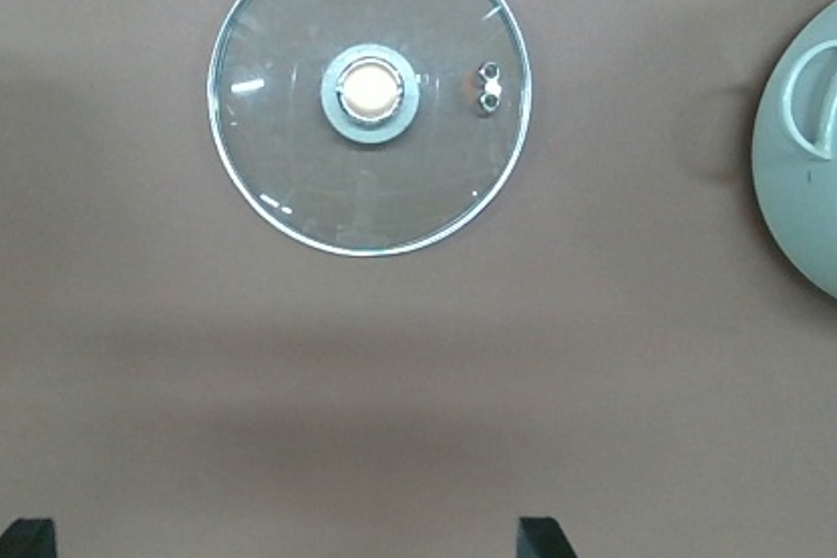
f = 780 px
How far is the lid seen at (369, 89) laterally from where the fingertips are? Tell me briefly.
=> 3.1 centimeters right, roughly.
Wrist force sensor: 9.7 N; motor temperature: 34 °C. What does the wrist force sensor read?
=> The wrist force sensor reads 9.7 N.
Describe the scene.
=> A transparent glass lid with a pale knob lies on a plain brownish-grey surface, cut off by the top of the view. A pale green rounded object with a curved raised loop is partly visible at the right edge. Two dark gripper tips show at the bottom.
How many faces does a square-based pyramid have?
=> A square-based pyramid has five faces.
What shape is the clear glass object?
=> Round and flat
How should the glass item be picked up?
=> Grip it gently by its central knob and avoid knocking its edge, as glass can break.
